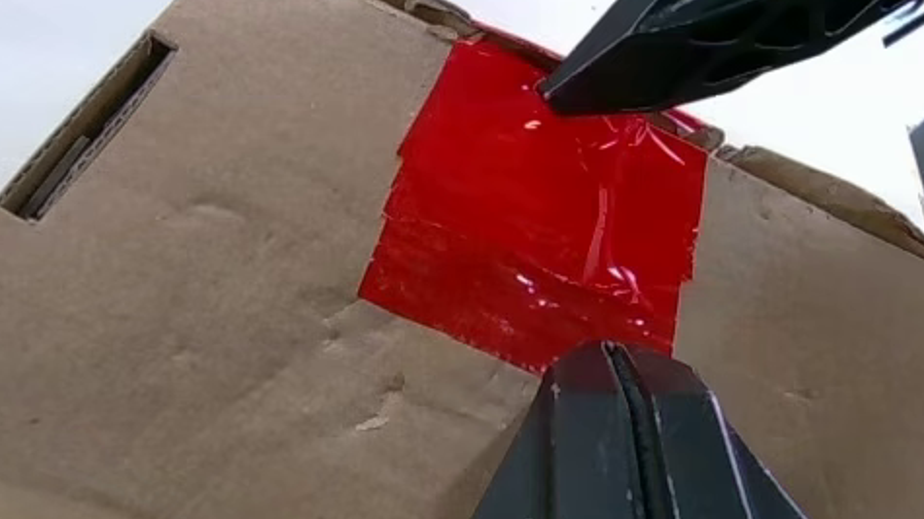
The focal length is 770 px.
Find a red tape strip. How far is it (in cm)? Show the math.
Location: (541, 230)
Edge pixels: (400, 158), (685, 280)
Size in the image = √((685 − 400)² + (280 − 158)²) = 310 px
True size ≈ 4.7 cm
Depth = focal length × true size / size in the image = 770 × 4.7 / 310 = 11.7 cm
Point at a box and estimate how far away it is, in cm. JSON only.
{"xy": [251, 321], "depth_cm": 9.3}
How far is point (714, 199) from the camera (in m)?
0.132
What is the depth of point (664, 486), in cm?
6.5
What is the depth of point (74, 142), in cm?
9.4
